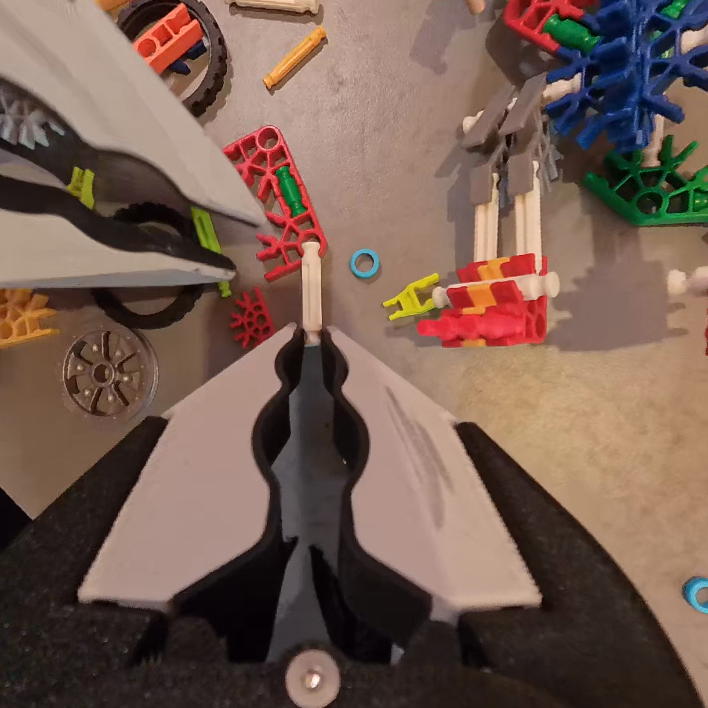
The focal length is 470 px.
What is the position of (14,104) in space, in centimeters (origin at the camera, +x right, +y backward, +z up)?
(-12.1, -16.3, 8.8)

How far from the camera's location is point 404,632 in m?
0.070

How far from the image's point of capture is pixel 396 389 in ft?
0.348

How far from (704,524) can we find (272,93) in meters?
0.194

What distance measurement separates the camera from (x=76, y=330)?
16.3cm

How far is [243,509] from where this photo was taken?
2.90 inches

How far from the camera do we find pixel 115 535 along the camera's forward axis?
0.221 feet

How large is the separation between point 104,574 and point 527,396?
0.423 ft

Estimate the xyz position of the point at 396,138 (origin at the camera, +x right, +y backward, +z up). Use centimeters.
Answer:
(1.3, -16.1, 7.0)

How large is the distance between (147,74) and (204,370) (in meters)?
0.092

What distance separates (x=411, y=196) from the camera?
0.159 m

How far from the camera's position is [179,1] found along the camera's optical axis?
0.533ft

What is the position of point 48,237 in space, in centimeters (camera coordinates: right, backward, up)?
(-7.3, -10.6, 2.7)

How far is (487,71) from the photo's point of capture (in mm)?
158

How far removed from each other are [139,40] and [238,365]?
12.6 centimetres

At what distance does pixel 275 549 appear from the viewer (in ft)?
0.227

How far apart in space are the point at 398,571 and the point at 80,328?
149 mm
